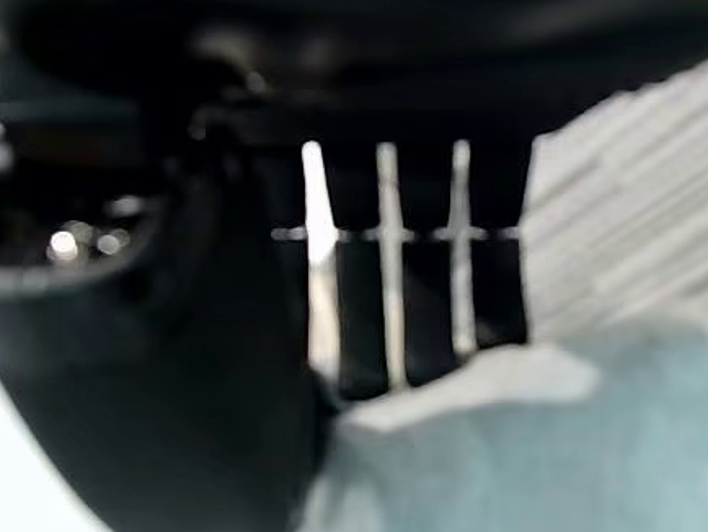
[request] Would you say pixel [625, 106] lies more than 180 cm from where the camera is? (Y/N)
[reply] N.
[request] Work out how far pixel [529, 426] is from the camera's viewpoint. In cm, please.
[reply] About 10.4 cm from the camera.
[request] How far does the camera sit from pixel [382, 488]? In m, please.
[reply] Depth: 0.108 m.
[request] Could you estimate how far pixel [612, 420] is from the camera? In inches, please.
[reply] Roughly 3.9 in from the viewpoint.
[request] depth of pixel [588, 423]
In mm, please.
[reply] Estimated at 101 mm.
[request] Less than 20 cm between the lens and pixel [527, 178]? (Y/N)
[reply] Y.
